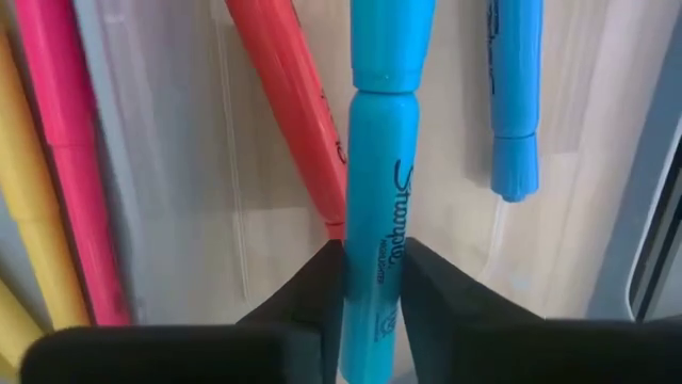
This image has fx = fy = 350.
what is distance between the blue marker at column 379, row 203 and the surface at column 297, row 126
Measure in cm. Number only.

4.0

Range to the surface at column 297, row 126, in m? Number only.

0.109

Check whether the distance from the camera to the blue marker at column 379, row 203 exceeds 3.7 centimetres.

Yes.

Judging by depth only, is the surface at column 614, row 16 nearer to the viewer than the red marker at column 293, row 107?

No.

